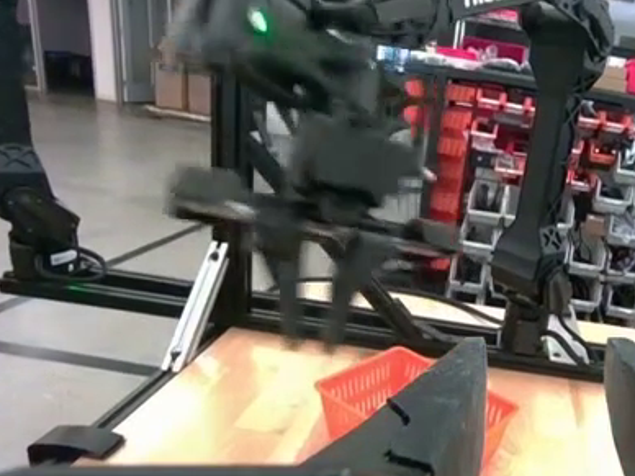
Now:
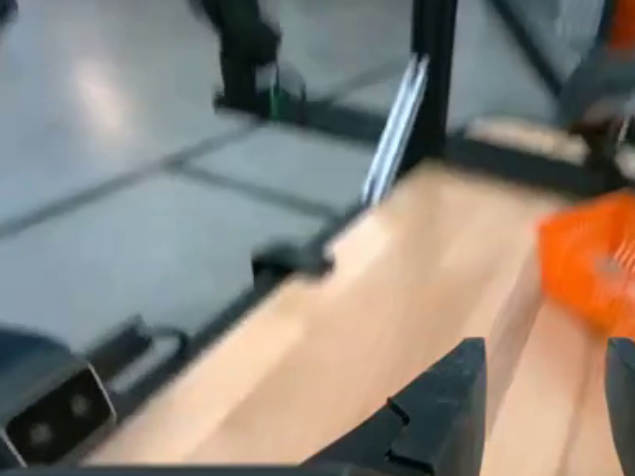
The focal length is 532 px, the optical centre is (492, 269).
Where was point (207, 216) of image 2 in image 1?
out of view
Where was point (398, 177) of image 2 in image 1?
[200, 346]
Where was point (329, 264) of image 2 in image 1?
[123, 440]
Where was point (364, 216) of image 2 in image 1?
[164, 384]
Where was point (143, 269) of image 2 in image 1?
out of view
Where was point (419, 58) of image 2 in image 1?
[220, 238]
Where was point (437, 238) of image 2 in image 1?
[236, 400]
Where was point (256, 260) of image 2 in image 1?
[37, 447]
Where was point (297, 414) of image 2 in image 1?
out of view
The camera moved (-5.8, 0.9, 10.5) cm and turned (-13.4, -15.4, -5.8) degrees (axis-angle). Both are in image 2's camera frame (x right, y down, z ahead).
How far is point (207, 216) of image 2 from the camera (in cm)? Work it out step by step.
Match in image 1: out of view, so can't triangulate
Estimated depth ~ 192.5 cm
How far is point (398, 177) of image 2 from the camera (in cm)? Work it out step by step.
Match in image 1: (200, 346)
Lens distortion: small
Corrected for the turn = (200, 346) rotated by (13.4, 15.4, 5.8) degrees = (366, 199)
Disparity in x = 366 - 398 = -32 px
Pixels from centre = 366 - 492 = -126 px
Depth = (focal length * move right - pixels from centre * move ahead) / disparity = (532 * (-5.8) - (-126) * 10.5) / (-32) = (-3085.6 - (-1323)) / (-32) = -1762.6 / (-32) = 55.1 cm
